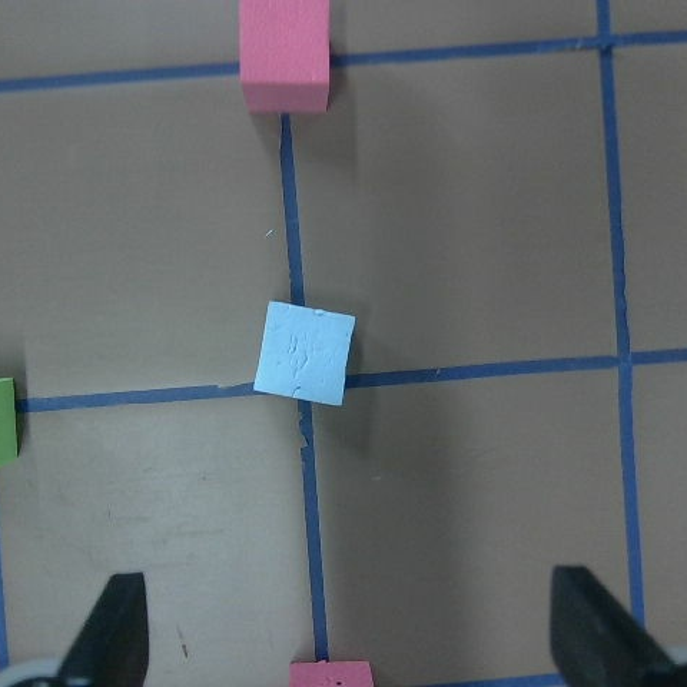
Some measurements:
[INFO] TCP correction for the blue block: 0.5 centimetres to the left; 2.9 centimetres up
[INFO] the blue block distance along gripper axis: 27.7 centimetres
